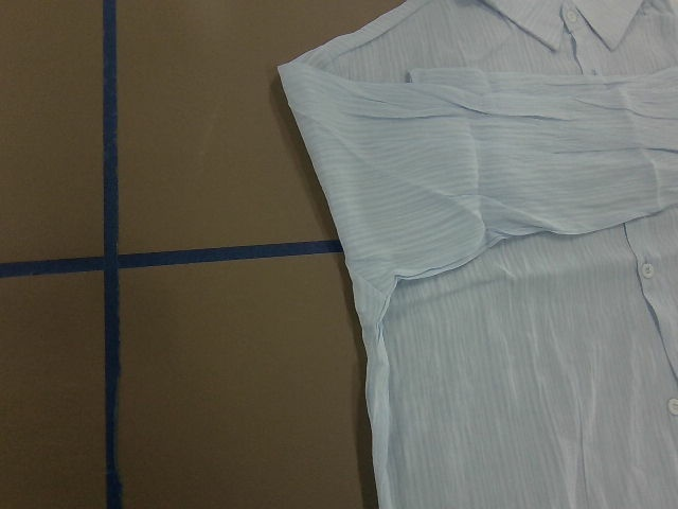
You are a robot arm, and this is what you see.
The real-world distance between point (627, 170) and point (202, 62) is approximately 379 mm.
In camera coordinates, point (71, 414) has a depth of 311 mm.
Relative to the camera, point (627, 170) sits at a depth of 441 mm.
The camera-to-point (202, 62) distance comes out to 396 mm.
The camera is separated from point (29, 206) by 341 mm.
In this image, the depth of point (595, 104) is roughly 456 mm.
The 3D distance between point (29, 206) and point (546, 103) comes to 428 mm.
